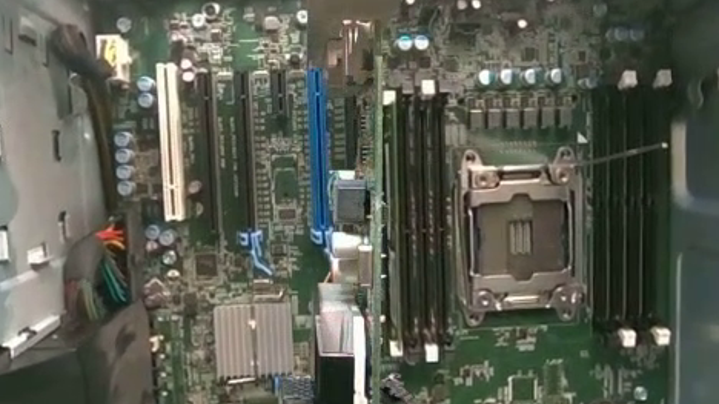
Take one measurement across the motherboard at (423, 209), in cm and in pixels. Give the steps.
Physical size ≈ 30.7 cm
Edges: (139, 218), (666, 203)
Apparent size = √((666 − 139)² + (218 − 203)²) = 527 px
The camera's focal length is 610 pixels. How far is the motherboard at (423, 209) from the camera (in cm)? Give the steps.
Depth = focal length × physical size ÷ apparent size = 610 × 30.7 ÷ 527 = 35.5 cm
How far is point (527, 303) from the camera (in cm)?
35.2
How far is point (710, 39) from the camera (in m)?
0.31
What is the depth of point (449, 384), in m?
0.36
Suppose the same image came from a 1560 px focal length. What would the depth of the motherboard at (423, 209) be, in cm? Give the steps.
Depth = focal length × physical size ÷ apparent size = 1560 × 30.7 ÷ 527 = 90.9 cm
